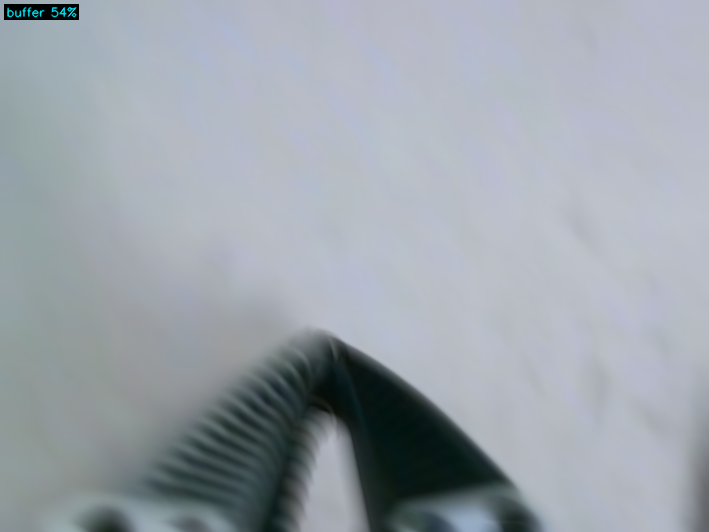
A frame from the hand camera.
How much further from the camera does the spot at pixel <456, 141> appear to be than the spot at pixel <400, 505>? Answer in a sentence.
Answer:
The depth of the spot at pixel <456, 141> exceeds that of the spot at pixel <400, 505> by 78 mm.
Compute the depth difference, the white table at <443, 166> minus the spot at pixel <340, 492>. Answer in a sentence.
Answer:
The offset in depth of the white table at <443, 166> relative to the spot at pixel <340, 492> is 23 mm.
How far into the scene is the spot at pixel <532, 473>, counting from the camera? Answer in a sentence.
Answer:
Along the camera's viewing axis, the spot at pixel <532, 473> is 139 mm out.
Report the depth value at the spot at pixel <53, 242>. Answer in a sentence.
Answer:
The camera sees the spot at pixel <53, 242> at a depth of 139 mm.
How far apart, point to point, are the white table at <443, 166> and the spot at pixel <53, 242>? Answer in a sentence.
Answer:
A straight line from the white table at <443, 166> to the spot at pixel <53, 242> would be 115 mm long.
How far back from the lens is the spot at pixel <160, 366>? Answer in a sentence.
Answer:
The distance from the camera to the spot at pixel <160, 366> is 135 mm.
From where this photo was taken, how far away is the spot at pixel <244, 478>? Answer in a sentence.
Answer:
The camera sees the spot at pixel <244, 478> at a depth of 84 mm.
